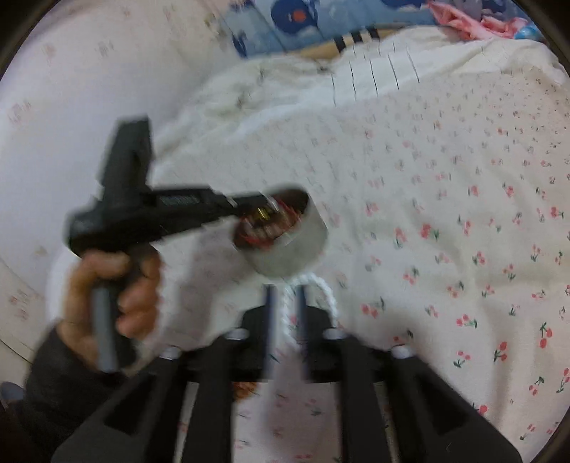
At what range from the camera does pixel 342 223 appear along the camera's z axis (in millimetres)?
228

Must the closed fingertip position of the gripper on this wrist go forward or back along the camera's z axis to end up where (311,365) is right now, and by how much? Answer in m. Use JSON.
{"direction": "back", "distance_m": 0.063}

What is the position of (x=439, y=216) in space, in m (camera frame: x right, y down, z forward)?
(0.136, -0.020, 0.159)

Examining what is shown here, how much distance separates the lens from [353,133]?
30.8 centimetres

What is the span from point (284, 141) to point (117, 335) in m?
0.417

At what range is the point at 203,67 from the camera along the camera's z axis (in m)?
0.789

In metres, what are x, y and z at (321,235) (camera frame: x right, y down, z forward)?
(0.037, -0.004, 0.224)

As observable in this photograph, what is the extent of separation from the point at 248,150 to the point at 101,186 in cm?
40.0

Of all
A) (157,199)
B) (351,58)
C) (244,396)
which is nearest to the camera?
(157,199)

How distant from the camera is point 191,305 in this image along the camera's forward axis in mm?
264

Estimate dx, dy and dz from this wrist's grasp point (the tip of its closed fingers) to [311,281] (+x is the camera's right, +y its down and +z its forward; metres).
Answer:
(0.023, 0.003, 0.073)

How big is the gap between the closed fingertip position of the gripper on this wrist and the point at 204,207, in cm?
8.6

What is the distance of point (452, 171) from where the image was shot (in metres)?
0.175

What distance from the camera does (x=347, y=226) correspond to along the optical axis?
22.1 centimetres

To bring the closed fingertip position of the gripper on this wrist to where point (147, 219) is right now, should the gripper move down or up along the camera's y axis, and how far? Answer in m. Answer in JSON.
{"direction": "up", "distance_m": 0.049}

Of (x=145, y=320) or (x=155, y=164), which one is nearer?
(x=145, y=320)

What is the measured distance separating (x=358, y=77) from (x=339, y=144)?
0.283 meters

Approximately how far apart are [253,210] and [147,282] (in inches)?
4.55

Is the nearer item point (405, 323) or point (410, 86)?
point (405, 323)

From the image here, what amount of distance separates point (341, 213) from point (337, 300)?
10.2 centimetres

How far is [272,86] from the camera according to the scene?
655 mm

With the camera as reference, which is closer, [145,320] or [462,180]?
[145,320]

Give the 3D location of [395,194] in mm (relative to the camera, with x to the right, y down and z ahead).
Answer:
(113, -46, 204)

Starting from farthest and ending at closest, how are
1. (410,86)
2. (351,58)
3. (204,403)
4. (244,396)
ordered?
(351,58) → (410,86) → (244,396) → (204,403)

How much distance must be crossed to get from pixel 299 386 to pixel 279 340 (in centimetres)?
4.8

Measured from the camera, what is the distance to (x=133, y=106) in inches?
25.38

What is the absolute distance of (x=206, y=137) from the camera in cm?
69.5
